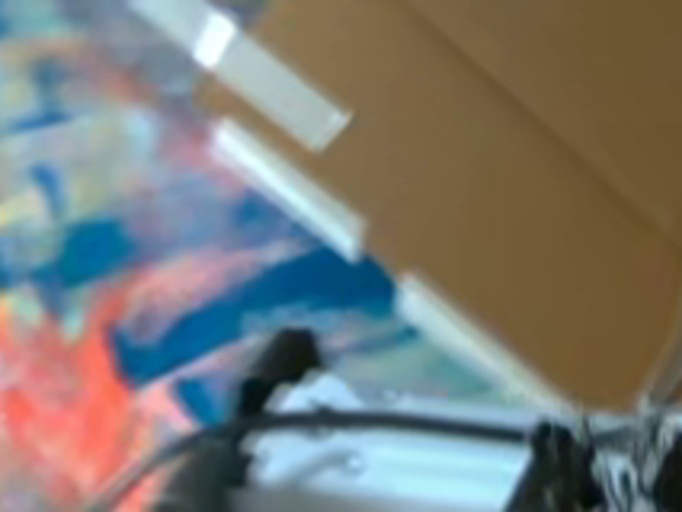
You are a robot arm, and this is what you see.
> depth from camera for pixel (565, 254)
1010 mm
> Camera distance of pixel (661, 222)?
980 mm
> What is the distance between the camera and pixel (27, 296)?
1129 mm
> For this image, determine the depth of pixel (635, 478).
79 mm
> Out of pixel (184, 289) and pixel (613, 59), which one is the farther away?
pixel (184, 289)
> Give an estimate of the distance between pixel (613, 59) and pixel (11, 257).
616 mm
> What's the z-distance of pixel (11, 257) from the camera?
1117 mm
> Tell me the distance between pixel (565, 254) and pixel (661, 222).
100 mm
